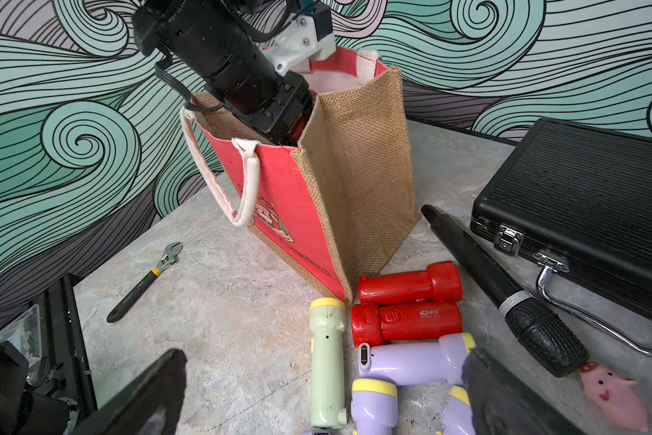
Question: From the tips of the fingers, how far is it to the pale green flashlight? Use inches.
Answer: Estimated at 9.8 in.

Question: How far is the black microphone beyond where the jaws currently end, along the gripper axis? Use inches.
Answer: Still 7.0 in.

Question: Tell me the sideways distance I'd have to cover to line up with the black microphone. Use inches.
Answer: Just about 8.0 in to the right.

